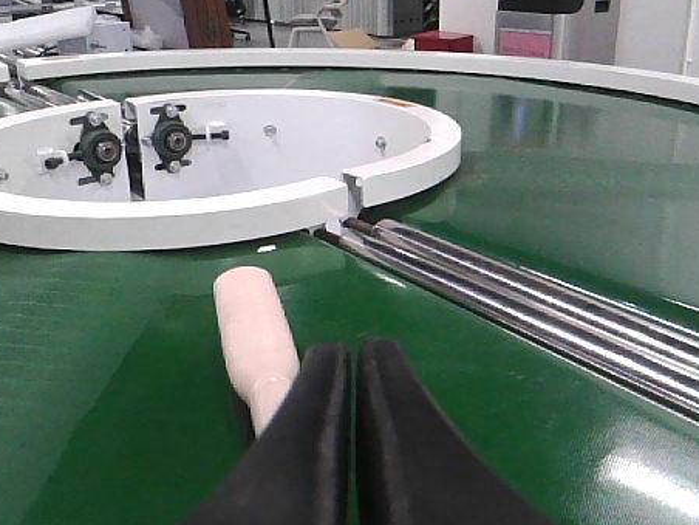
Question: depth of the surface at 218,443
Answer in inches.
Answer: 16.9 inches

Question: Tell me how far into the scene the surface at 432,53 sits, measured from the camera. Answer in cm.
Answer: 168.3 centimetres

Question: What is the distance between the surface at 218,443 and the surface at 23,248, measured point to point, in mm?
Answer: 353 millimetres

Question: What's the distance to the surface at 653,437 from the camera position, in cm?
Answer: 42.9 centimetres

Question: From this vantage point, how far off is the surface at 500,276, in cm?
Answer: 63.0 centimetres

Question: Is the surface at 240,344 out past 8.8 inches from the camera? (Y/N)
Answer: Y

